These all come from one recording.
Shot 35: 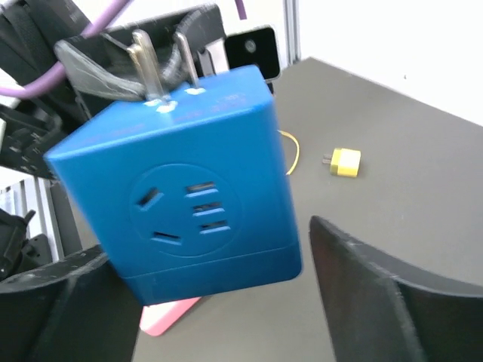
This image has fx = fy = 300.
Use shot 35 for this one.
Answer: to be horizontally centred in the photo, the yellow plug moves left.
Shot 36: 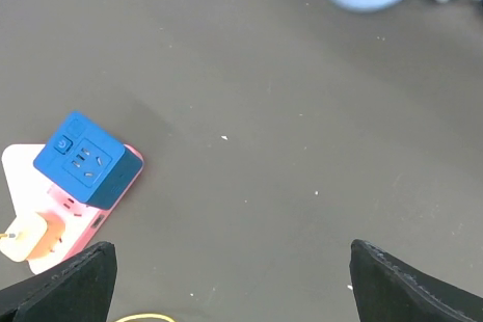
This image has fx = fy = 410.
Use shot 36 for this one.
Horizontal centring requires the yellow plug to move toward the right.
